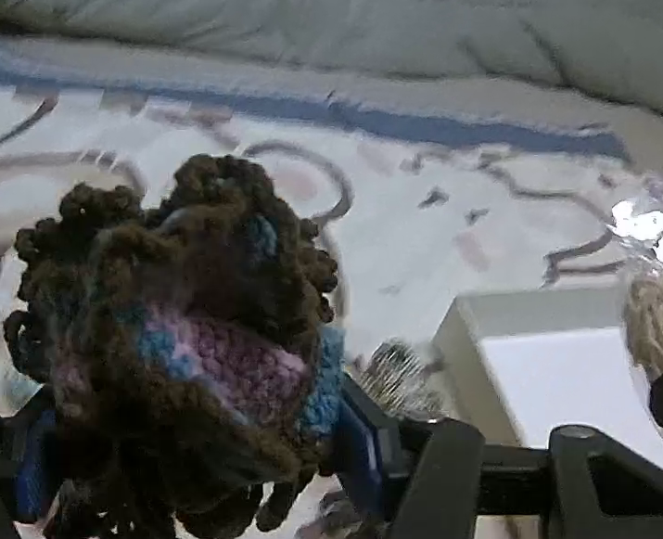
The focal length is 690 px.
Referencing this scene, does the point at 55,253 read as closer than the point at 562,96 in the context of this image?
Yes

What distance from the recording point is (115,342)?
97 millimetres

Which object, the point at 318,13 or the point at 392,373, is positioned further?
the point at 318,13

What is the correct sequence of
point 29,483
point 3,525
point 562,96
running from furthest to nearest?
point 562,96
point 29,483
point 3,525

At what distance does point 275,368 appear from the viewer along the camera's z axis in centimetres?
11.1

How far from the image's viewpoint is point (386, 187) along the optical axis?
0.635 metres

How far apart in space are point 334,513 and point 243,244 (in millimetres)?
305

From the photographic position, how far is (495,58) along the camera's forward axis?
0.912m

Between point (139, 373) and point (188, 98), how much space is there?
22.58 inches

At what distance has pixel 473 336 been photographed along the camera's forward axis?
0.456 m

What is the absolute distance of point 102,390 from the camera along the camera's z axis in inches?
3.96

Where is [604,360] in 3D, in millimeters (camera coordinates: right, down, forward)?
(229, 76, 544)

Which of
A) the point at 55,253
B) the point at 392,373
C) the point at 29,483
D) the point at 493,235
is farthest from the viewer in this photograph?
the point at 493,235

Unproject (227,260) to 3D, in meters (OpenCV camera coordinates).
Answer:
(-0.016, -0.001, 0.108)

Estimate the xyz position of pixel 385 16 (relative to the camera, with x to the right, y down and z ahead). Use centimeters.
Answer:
(7.6, -31.6, 83.6)

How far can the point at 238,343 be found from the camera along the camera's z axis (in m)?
0.109

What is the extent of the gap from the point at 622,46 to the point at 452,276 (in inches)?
25.18

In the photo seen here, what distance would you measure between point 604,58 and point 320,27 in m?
0.461

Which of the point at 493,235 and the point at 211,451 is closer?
the point at 211,451

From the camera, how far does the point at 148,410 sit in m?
0.101

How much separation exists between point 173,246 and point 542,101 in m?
0.911

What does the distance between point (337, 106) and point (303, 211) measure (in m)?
0.206

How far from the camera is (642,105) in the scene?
1020mm
